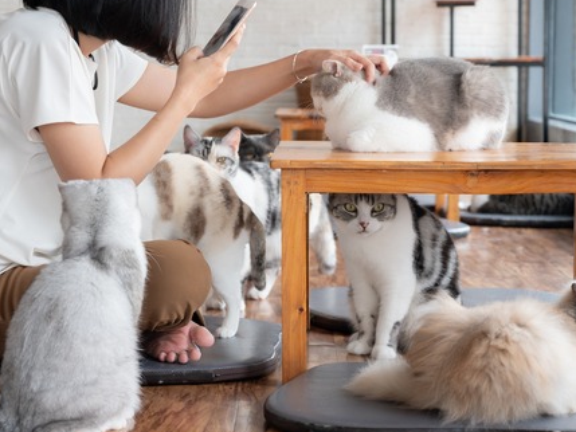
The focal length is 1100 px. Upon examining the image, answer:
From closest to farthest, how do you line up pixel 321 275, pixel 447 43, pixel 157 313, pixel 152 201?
pixel 157 313 < pixel 152 201 < pixel 321 275 < pixel 447 43

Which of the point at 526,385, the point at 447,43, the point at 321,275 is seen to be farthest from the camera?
the point at 447,43

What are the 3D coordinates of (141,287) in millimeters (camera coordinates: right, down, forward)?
(-290, 143, 2179)

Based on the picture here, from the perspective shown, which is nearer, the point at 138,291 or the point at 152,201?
the point at 138,291

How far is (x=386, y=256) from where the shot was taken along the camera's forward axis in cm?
268

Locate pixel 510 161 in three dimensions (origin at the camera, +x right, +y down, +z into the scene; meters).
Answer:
(0.47, -0.12, 2.39)

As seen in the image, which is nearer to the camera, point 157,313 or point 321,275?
point 157,313

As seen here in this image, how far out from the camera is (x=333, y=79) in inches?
106

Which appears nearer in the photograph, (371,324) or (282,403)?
(282,403)

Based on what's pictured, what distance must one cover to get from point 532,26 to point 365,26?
108cm

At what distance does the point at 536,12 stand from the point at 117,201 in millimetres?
5678

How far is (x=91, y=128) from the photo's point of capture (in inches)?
87.3

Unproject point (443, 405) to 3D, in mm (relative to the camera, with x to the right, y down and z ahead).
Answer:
(293, 358, 2119)

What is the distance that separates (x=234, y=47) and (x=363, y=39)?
5.21 metres

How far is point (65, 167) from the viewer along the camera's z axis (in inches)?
86.7

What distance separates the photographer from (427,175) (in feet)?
7.92

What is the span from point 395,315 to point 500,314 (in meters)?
0.59

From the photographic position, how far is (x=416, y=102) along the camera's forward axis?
8.80ft

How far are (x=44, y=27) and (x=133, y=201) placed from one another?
1.33ft

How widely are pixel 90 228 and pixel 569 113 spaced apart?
199 inches

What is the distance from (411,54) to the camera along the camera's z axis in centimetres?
750

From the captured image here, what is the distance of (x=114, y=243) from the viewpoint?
2.11 metres

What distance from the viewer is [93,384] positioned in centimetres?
205
